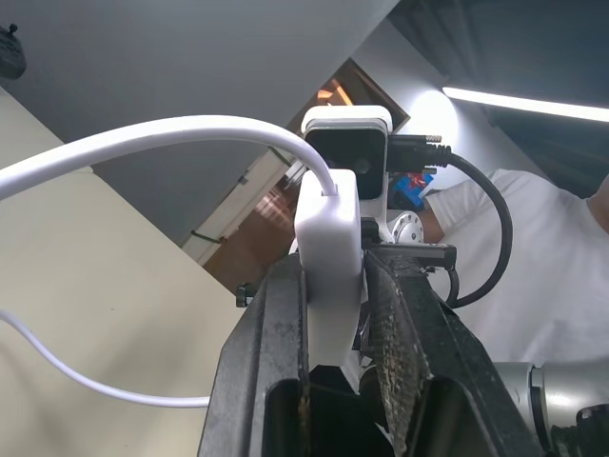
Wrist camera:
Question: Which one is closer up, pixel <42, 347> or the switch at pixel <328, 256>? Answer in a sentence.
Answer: For pixel <42, 347> versus the switch at pixel <328, 256>, closer to the camera is the switch at pixel <328, 256>.

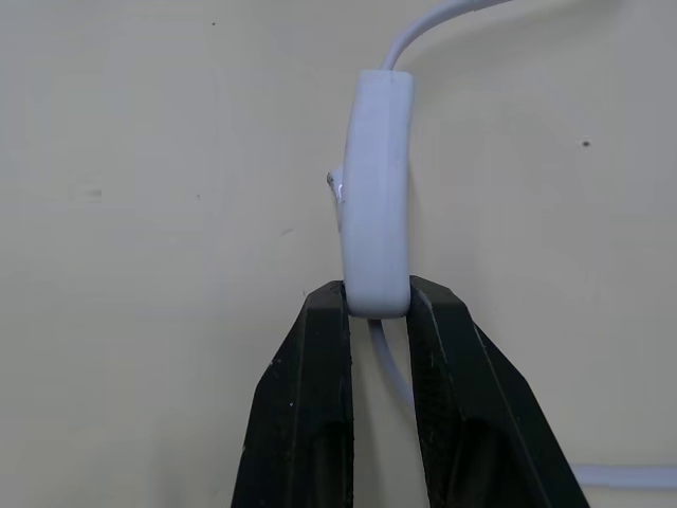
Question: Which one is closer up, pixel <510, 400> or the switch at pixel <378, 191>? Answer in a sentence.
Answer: For pixel <510, 400> versus the switch at pixel <378, 191>, closer to the camera is pixel <510, 400>.

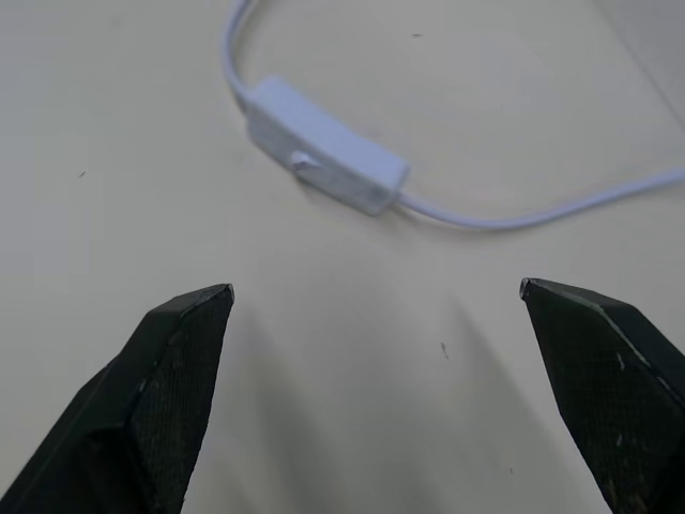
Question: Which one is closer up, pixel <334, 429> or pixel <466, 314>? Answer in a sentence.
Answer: For pixel <334, 429> versus pixel <466, 314>, closer to the camera is pixel <334, 429>.

